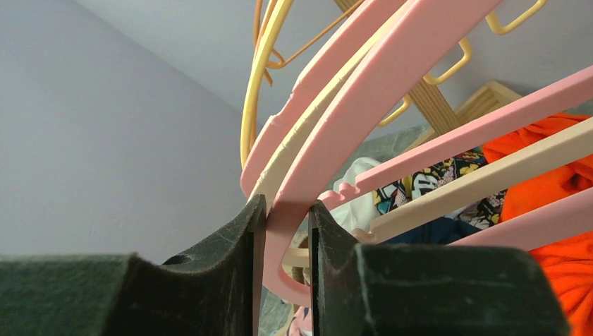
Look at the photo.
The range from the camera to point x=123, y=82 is 74.5 cm.
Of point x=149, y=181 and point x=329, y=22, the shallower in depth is point x=329, y=22.
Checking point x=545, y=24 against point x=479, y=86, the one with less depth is point x=545, y=24.
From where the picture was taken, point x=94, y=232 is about 64.8 cm away.
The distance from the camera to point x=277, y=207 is 14.0 cm.
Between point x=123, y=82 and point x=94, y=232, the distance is 35.6 cm.
